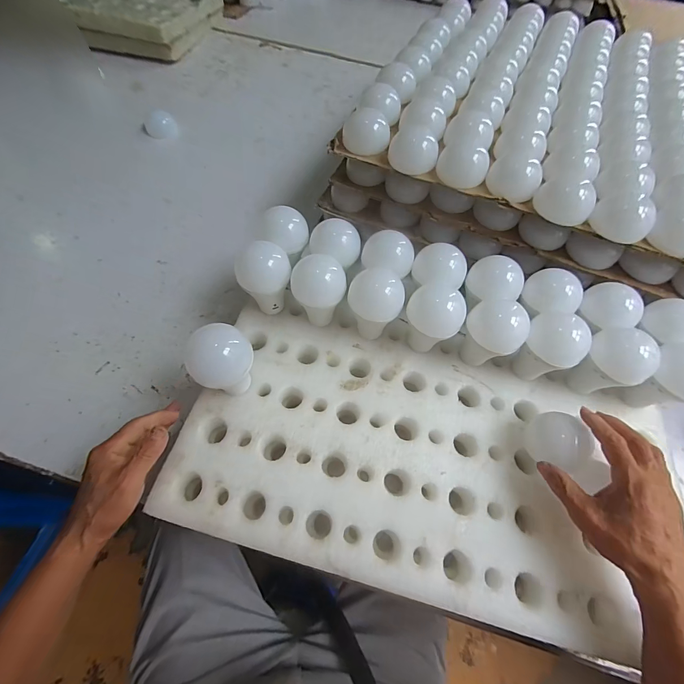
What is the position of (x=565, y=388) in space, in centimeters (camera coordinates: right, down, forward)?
(28.8, 6.0, 44.4)

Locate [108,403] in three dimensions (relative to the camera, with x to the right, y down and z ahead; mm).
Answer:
(-318, 84, 469)

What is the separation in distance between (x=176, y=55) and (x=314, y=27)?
1.758ft

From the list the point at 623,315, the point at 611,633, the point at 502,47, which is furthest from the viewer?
the point at 502,47

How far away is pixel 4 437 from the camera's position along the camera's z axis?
44.4cm

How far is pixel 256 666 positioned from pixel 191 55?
4.689ft

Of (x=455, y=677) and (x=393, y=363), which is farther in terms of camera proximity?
(x=455, y=677)

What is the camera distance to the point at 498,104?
1.668ft

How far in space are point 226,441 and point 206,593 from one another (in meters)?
0.277

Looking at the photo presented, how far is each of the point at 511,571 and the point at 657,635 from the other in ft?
0.351

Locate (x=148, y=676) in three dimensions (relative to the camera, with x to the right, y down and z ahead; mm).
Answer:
(-235, 406, 418)

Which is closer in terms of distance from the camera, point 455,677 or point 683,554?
point 683,554

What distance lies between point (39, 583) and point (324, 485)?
0.807 feet

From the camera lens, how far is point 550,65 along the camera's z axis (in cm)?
58.7

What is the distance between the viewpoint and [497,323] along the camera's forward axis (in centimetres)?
38.5

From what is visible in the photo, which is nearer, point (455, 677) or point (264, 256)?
point (264, 256)

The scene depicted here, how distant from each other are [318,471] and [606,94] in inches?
28.75

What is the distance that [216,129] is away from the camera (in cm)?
80.2

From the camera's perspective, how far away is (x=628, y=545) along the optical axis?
0.290 meters

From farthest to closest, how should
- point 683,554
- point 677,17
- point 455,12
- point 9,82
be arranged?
1. point 677,17
2. point 9,82
3. point 455,12
4. point 683,554

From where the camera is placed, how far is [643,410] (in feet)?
1.428

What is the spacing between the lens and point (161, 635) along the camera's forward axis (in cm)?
44.0

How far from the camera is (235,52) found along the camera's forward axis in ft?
3.412
